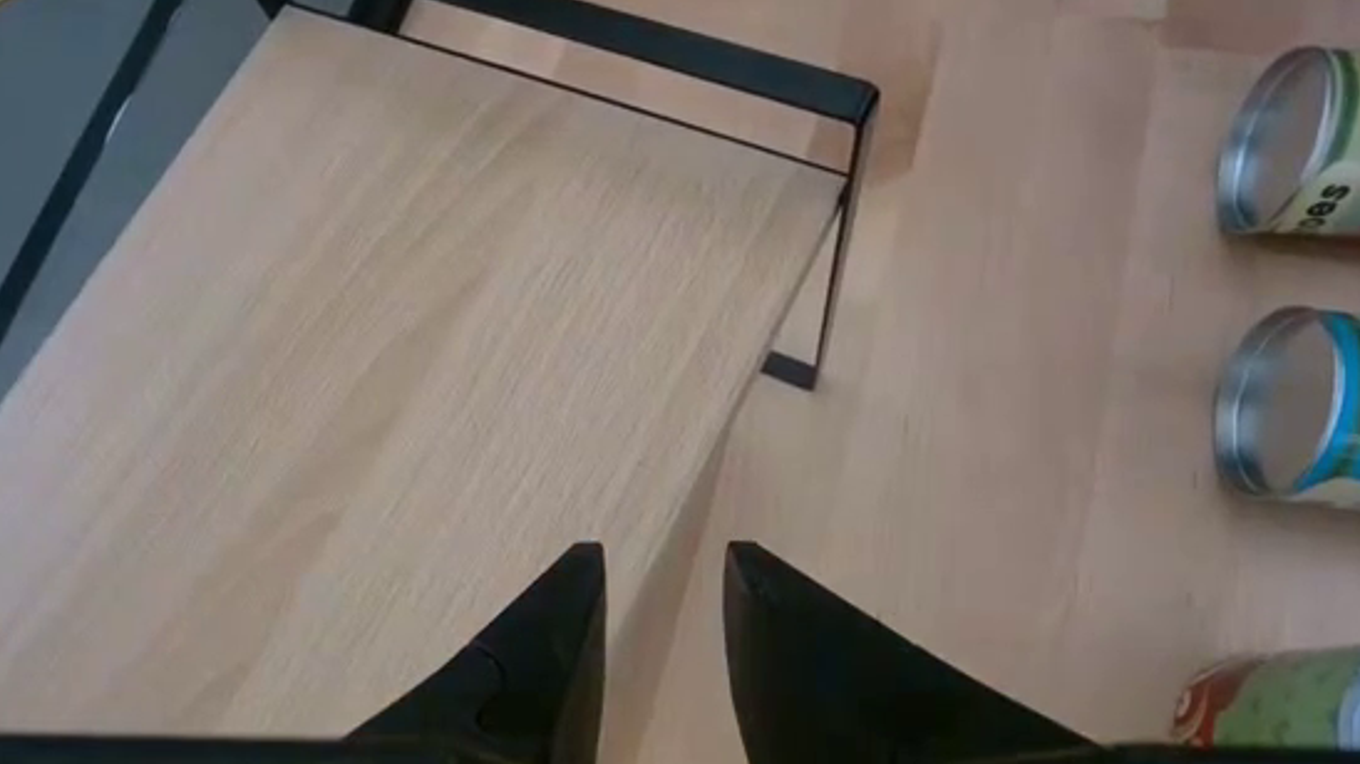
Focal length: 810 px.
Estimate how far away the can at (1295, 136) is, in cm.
30.4
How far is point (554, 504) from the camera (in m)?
0.195
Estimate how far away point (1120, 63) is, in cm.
36.9
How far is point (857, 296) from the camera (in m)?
0.356
